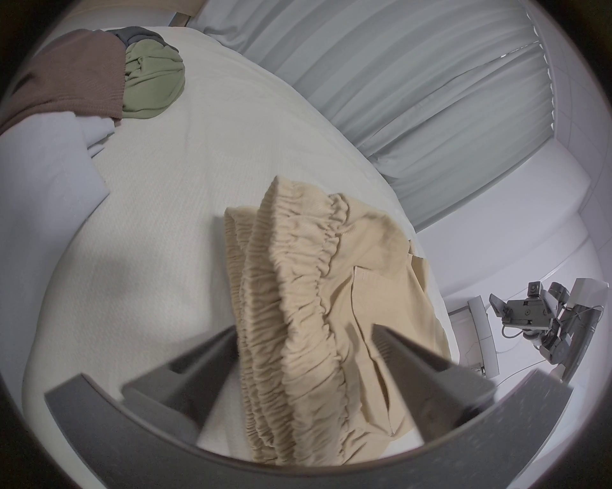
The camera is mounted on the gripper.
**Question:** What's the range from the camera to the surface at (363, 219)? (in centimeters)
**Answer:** 8.5 centimeters

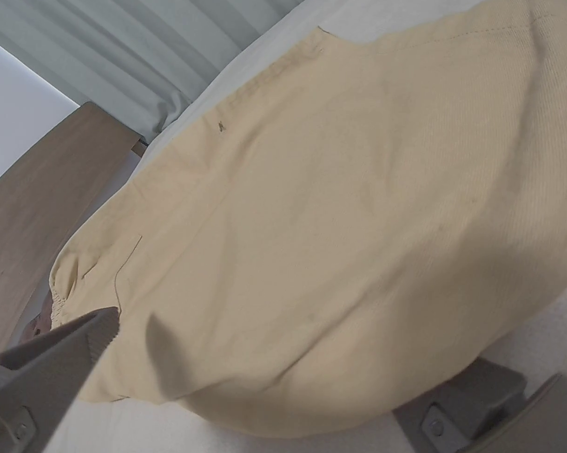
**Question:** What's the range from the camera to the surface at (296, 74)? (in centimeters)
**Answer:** 18.5 centimeters

